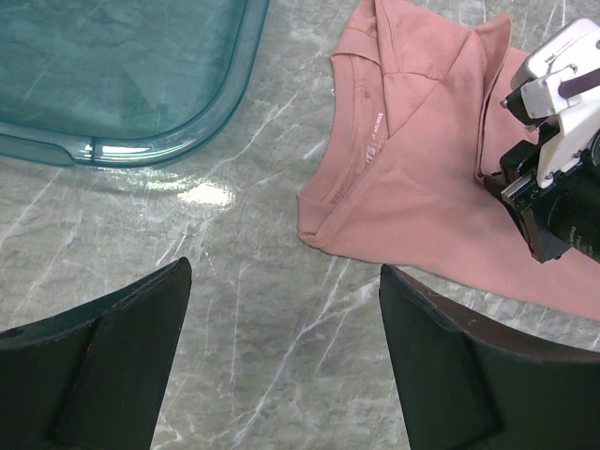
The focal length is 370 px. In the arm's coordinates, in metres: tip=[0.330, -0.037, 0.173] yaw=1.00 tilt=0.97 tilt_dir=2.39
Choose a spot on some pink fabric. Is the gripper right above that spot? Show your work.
Pink fabric: pixel (395, 196)
Where the gripper would land: (243, 259)
Error right in the image ≈ 0.135 m
Error up in the image ≈ 0.057 m
Image right, in the arm's axes = (cos(yaw), sin(yaw)) = (cos(1.00), sin(1.00)) = (0.540, 0.841)
Image up, in the arm's axes = (-sin(yaw), cos(yaw)) = (-0.841, 0.540)
Move = error right × image right + error up × image up = 0.135 × (0.540, 0.841) + 0.057 × (-0.841, 0.540) = (0.025, 0.144) m
Target = tip + move = (0.330, -0.037) + (0.025, 0.144) = (0.355, 0.107) m
Length of the move = √(0.025² + 0.144²) = 0.146 m
Lined up (within 0.02 m)? 0.146 ≥ 0.02, so no
